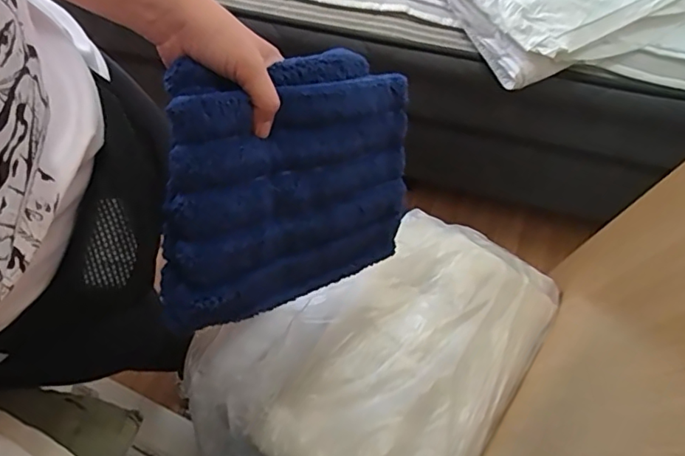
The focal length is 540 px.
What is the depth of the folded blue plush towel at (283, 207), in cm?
42.0
